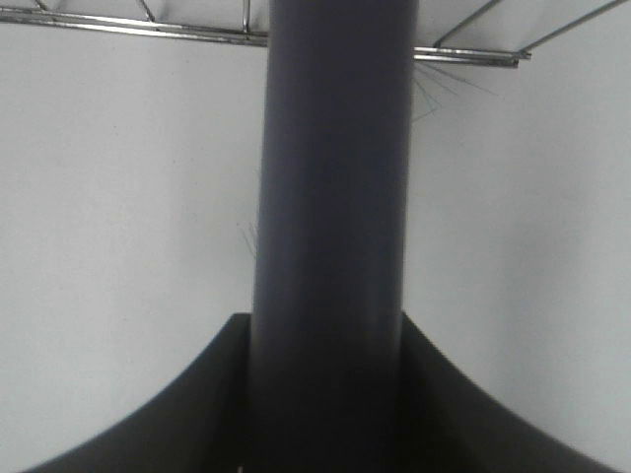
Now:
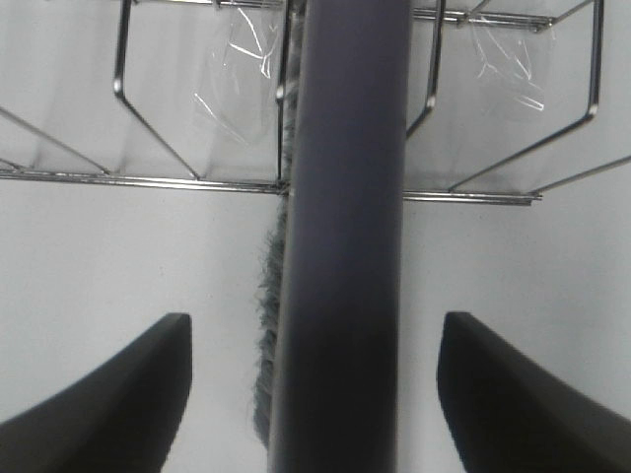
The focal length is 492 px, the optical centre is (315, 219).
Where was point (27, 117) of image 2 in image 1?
out of view
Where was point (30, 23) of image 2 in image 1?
out of view
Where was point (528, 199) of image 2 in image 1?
[516, 58]
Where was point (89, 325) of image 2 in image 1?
[38, 188]
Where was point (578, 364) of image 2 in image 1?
[549, 229]
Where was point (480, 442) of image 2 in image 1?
on the gripper
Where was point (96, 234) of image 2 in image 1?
[36, 84]
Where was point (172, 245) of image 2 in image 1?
[126, 101]
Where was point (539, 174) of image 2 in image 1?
[530, 29]
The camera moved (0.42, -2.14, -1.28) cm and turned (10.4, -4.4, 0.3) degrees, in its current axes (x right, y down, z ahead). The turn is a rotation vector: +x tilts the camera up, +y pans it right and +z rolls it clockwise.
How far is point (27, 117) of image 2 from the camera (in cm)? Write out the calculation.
In image 1: out of view, so can't triangulate
Estimated depth ≈ 21.7 cm
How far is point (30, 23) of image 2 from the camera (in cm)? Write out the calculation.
In image 1: out of view, so can't triangulate
Estimated depth ≈ 21.7 cm
